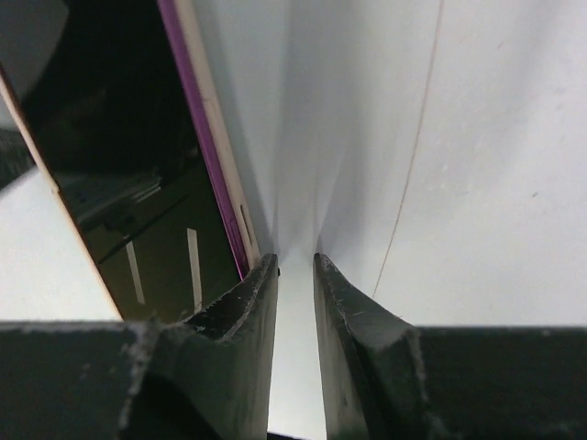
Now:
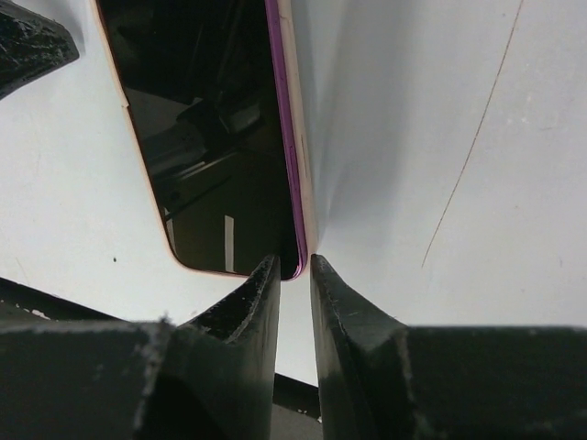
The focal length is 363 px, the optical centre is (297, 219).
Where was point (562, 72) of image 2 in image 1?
[469, 149]
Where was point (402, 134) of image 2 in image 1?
[334, 205]
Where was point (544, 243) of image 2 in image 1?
[473, 294]
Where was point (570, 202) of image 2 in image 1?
[490, 257]
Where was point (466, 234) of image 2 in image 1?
[403, 290]
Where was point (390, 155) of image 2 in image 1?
[325, 225]
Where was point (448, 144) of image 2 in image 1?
[378, 213]
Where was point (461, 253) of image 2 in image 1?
[401, 307]
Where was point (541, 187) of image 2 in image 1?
[464, 246]
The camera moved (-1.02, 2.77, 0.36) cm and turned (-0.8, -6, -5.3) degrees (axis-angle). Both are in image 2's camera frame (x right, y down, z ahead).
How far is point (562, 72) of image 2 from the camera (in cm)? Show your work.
Match in image 1: (469, 149)
Lens distortion: small
Without the rotation = (469, 149) rotated by (0.8, 6, 5.3) degrees = (525, 158)
Parallax in y = 158 − 72 = 86 px
Pixels from centre = 158 − 219 = -61 px
Depth = (focal length × move down − pixels from centre × move ahead) / parallax = (363 × 2.77 − (-61) × 0.36) / 86 = (1005.51 − (-21.96)) / 86 = 1027.47 / 86 = 11.9 cm
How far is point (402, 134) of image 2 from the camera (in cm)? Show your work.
Match in image 1: (334, 205)
Lens distortion: small
Without the rotation = (334, 205) rotated by (0.8, 6, 5.3) degrees = (374, 205)
Parallax in y = 205 − 134 = 71 px
Pixels from centre = 205 − 219 = -14 px
Depth = (focal length × move down − pixels from centre × move ahead) / parallax = (363 × 2.77 − (-14) × 0.36) / 71 = (1005.51 − (-5.04)) / 71 = 1010.55 / 71 = 14.2 cm
